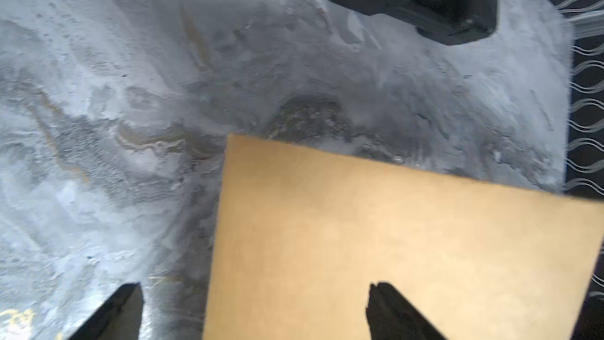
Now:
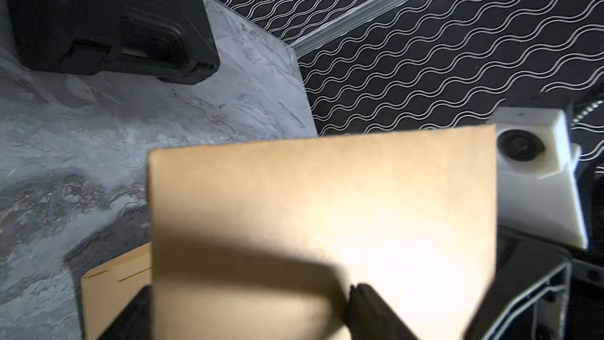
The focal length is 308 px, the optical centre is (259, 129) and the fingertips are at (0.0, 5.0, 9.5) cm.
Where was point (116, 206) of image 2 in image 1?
[355, 143]
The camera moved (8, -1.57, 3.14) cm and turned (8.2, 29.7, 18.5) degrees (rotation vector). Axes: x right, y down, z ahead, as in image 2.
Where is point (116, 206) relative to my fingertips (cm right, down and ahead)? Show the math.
Same point in image 1: (355, 143)
Lens distortion: small
With the camera's turn undone = (355, 143) rotated by (-8.2, -29.7, -18.5) degrees = (201, 182)
Parallax in x = 201 - 116 = 85 px
Pixels from centre = 201 - 259 = -58 px
Depth = (focal length × move right - pixels from centre × move ahead) / parallax = (308 × 8 - (-58) × 3.14) / 85 = (2464 - (-182.12)) / 85 = 2646.12 / 85 = 31.1 cm
Right of the camera ≈ -14.4 cm
Down from the camera ≈ 7.4 cm
From the fingertips = (right, down, depth) - fingertips = (-14.4, 7.4, 31.1) - (0.0, 5.0, 9.5) = (-14.4, 2.4, 21.6) cm
Is that point where the fingertips would close? no
